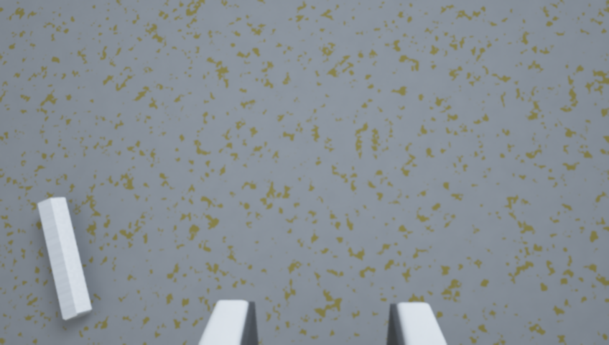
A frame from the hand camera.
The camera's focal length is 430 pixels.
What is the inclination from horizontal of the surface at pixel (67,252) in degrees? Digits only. 60
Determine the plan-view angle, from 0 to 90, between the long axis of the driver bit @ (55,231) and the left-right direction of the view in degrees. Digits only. 69
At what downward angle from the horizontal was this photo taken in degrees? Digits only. 76
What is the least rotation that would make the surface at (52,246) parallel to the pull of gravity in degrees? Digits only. 90
